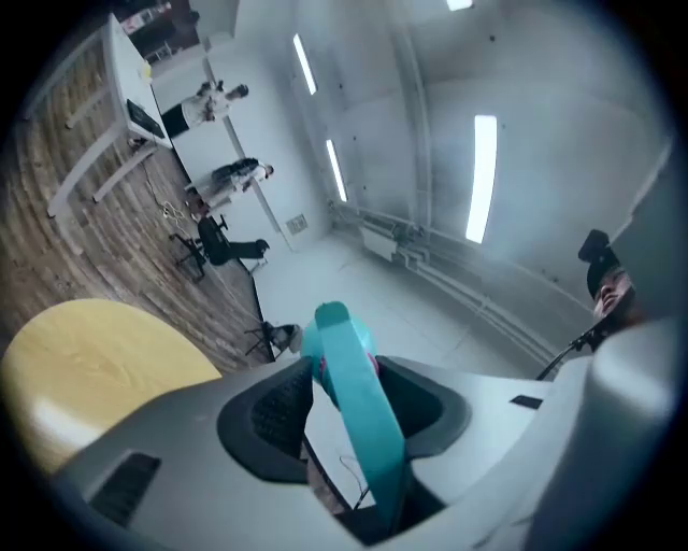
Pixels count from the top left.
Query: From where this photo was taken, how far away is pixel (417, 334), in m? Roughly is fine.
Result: 2.30 metres
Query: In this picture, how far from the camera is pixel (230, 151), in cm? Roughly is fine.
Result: 269 centimetres
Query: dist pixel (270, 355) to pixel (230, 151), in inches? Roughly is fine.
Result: 172 inches
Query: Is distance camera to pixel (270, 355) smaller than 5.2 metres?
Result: yes
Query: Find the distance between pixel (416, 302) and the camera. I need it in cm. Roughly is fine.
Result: 270 centimetres
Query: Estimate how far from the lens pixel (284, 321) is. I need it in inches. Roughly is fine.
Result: 122 inches
